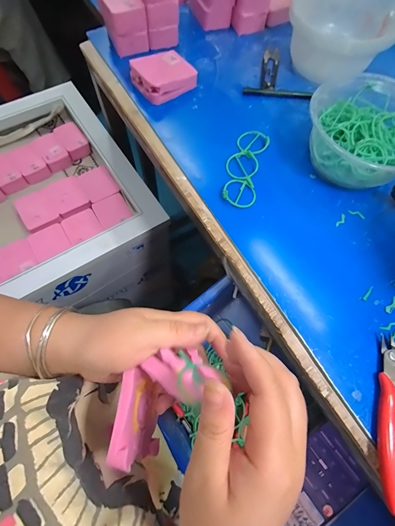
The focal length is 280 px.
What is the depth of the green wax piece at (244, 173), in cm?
31.7
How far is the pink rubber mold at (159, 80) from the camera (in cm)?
36.2
